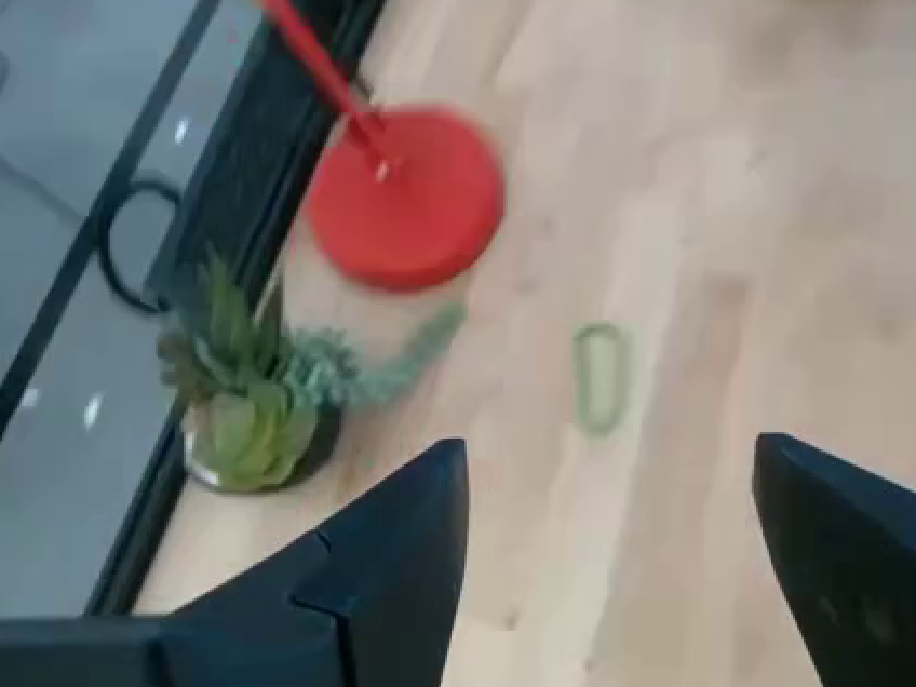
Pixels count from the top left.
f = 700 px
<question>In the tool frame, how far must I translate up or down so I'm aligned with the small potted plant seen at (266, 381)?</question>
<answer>11.1cm down.</answer>
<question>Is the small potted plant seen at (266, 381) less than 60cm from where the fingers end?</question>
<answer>Yes.</answer>
